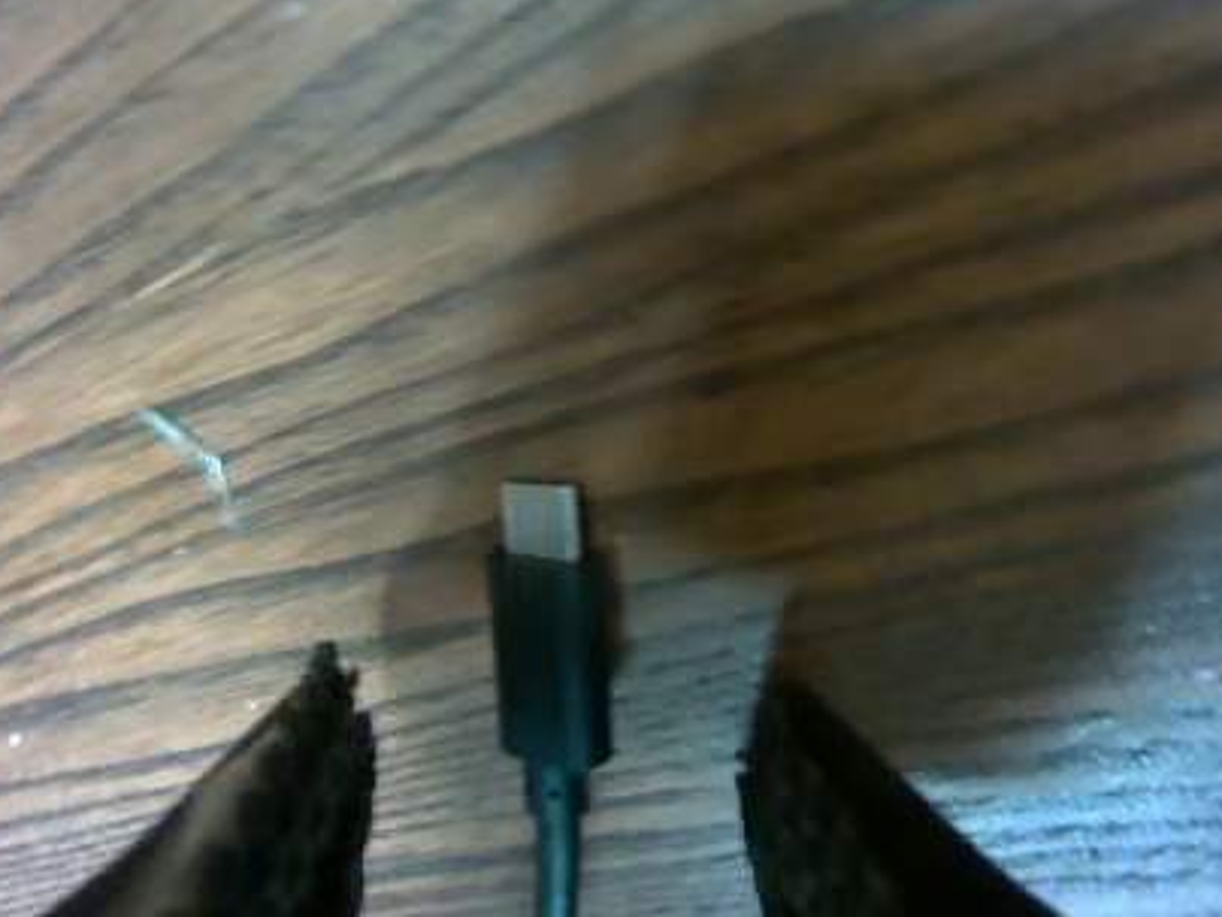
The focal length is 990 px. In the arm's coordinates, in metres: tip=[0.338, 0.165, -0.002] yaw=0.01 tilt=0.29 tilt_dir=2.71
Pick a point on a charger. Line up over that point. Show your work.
Charger: pixel (542, 621)
Going straight down, the gripper lands at: (578, 728)
Error right in the picture ≈ -0.004 m
Error up in the picture ≈ 0.010 m
Picture right, in the arm's axes = (cos(yaw), sin(yaw)) = (cos(0.01), sin(0.01)) = (1.000, 0.010)
Picture up, in the arm's axes = (-sin(yaw), cos(yaw)) = (-0.010, 1.000)
Move = error right × picture right + error up × picture up = -0.004 × (1.000, 0.010) + 0.010 × (-0.010, 1.000) = (-0.004, 0.010) m
Goal = tip + move = (0.338, 0.165) + (-0.004, 0.010) = (0.334, 0.175) m
Length of the move = √((-0.004)² + 0.010²) = 0.011 m
Lined up to begin with (within 0.02 m)? 0.011 < 0.02, so yes
